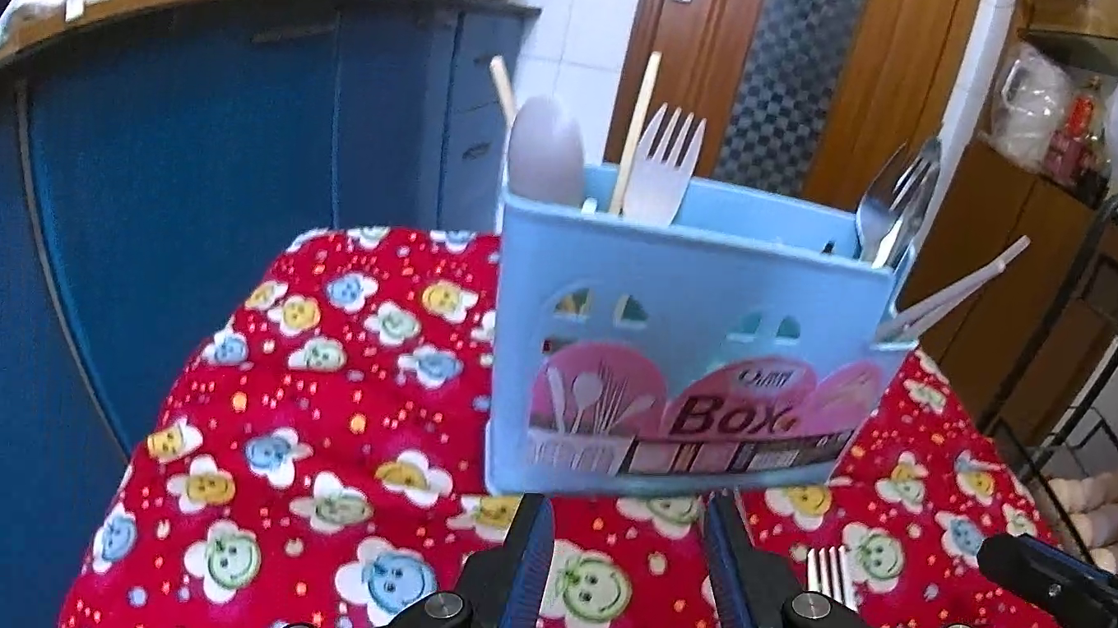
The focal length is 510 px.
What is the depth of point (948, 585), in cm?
21.6
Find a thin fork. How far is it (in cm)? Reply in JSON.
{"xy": [828, 565], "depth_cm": 21.7}
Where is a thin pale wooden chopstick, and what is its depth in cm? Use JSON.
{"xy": [645, 98], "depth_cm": 18.2}
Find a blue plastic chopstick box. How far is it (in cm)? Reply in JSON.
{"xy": [700, 353], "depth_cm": 17.7}
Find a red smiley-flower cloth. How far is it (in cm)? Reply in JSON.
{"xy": [307, 476], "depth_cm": 20.1}
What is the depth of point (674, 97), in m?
1.168
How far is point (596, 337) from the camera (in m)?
0.171
